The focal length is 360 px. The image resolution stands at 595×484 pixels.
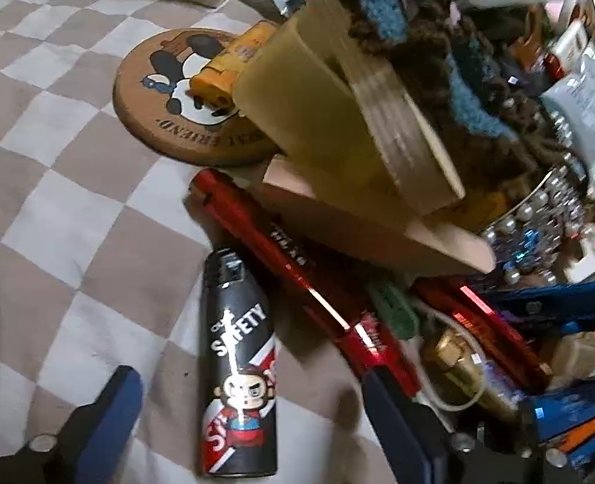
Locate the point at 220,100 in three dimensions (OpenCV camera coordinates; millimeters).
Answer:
(-34, -67, 154)

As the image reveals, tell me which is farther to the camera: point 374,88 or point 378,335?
point 378,335

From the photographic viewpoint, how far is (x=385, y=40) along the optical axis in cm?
9.1

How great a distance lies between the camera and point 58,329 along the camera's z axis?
0.325 ft

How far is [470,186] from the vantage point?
0.111 meters

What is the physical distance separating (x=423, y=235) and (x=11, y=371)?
0.153 metres

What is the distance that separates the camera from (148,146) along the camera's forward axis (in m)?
0.139

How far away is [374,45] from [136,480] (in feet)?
0.510

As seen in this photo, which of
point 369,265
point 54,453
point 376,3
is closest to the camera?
point 54,453

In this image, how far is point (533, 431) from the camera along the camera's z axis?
0.352 feet

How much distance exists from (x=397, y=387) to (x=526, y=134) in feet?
0.320

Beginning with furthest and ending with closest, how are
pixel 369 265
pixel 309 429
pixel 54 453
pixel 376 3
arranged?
pixel 369 265 → pixel 309 429 → pixel 376 3 → pixel 54 453

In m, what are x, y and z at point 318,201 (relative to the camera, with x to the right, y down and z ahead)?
(0.007, -0.014, 0.118)

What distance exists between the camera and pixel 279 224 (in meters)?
0.129

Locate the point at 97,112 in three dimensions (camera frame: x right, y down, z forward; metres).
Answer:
(-0.089, -0.063, 0.138)

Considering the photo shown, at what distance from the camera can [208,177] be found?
0.423 ft

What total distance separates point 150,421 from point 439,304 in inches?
4.67

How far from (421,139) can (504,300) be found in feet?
0.313

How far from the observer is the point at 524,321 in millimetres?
133

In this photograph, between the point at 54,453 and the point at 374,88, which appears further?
the point at 374,88

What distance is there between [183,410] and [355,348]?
0.066 metres

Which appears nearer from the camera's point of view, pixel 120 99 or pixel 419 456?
pixel 419 456

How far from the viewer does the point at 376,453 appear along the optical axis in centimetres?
11.7
